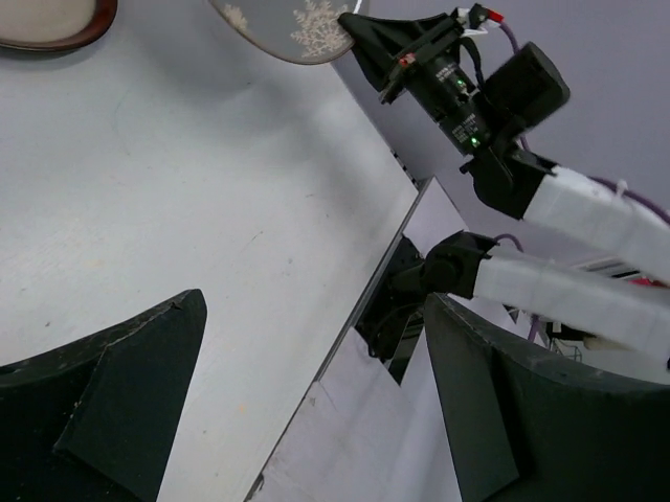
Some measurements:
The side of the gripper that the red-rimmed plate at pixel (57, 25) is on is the left.
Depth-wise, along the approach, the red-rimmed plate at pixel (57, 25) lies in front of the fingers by 30.5 cm.
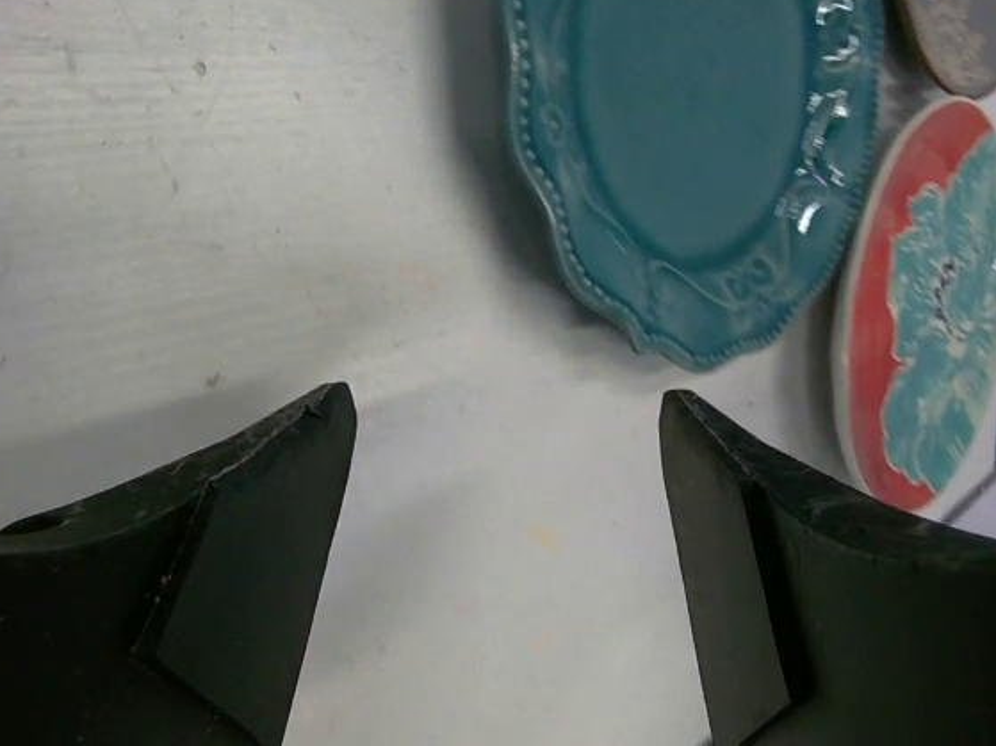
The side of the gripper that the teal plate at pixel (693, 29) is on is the right.
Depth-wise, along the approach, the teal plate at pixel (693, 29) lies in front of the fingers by 14.6 cm.
